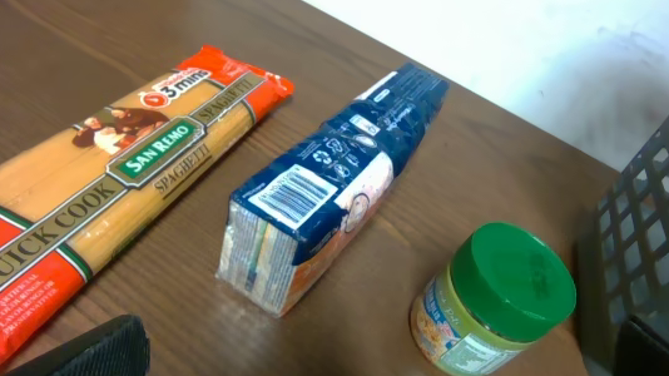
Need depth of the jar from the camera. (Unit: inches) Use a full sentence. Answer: The estimated depth of the jar from the camera is 8.4 inches.
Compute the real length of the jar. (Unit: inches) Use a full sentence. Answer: The true length of the jar, not its pixel size, is 3.9 inches.
